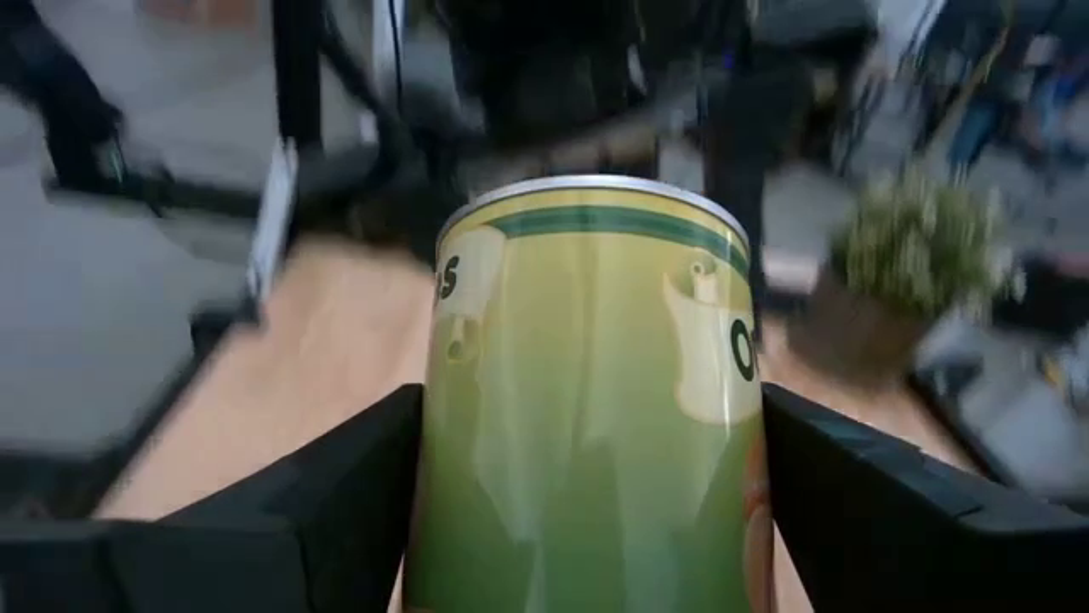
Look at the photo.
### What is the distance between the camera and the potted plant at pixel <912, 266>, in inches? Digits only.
20.4

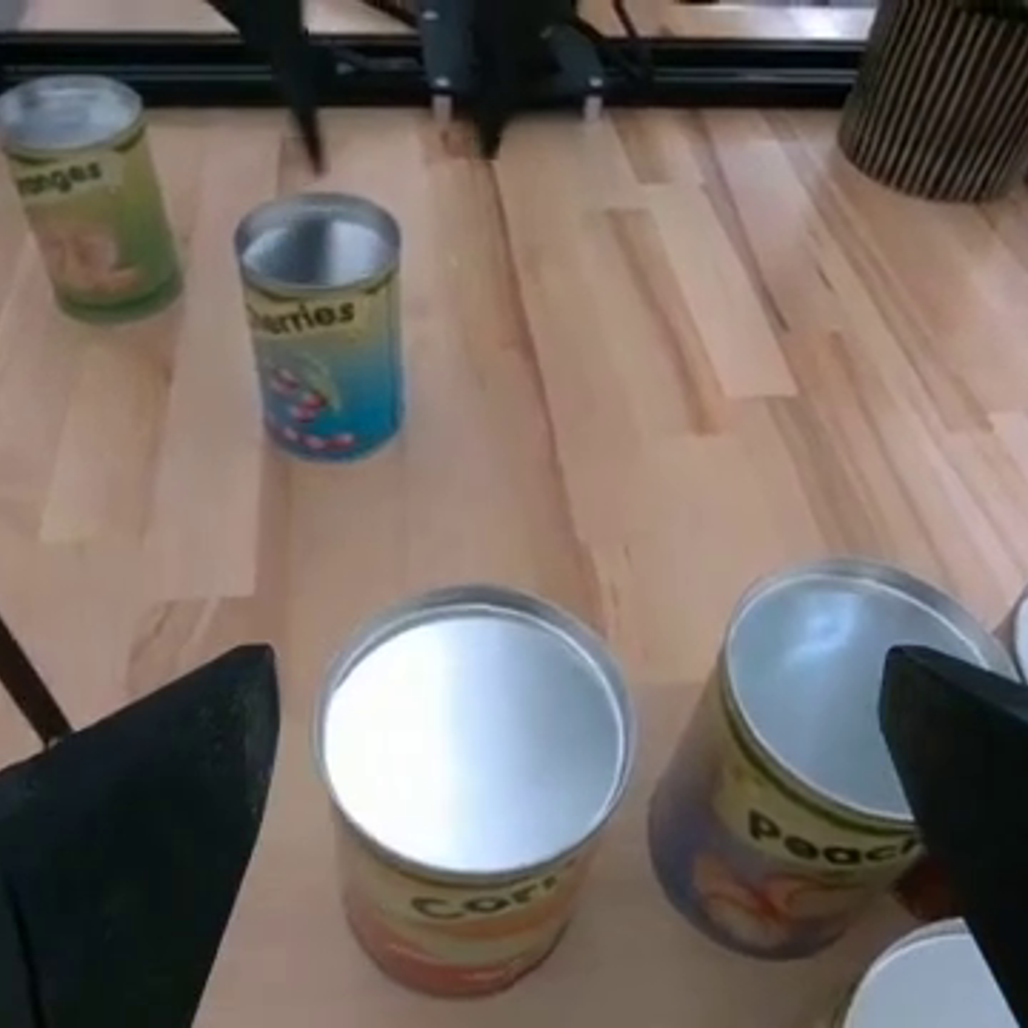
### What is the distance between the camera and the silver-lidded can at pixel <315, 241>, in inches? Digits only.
14.8

